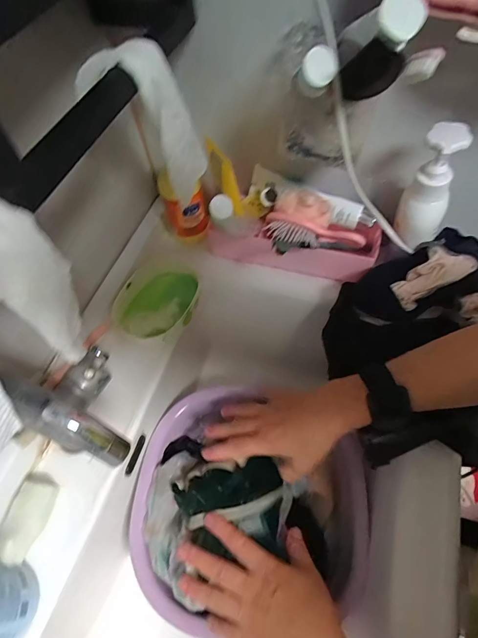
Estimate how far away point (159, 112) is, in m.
0.335
